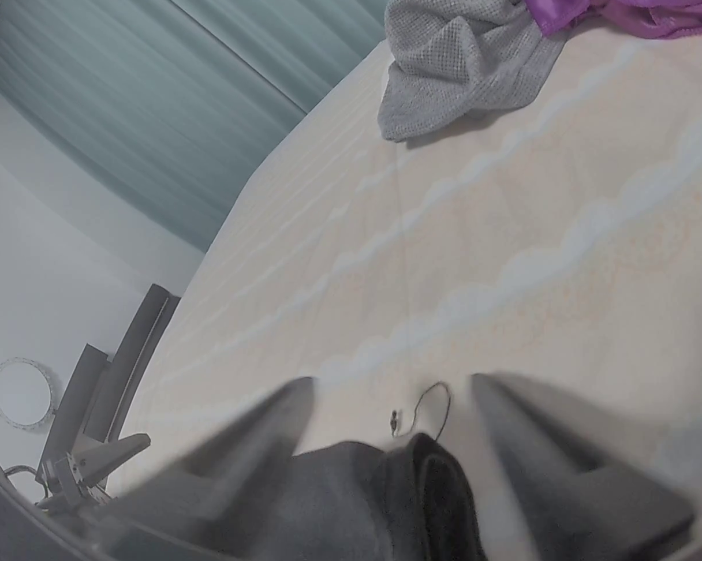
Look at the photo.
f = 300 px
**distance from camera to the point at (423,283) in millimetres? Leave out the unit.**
143

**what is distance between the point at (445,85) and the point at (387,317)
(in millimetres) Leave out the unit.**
158

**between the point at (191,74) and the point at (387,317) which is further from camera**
point at (191,74)

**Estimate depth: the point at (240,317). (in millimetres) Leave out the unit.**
341

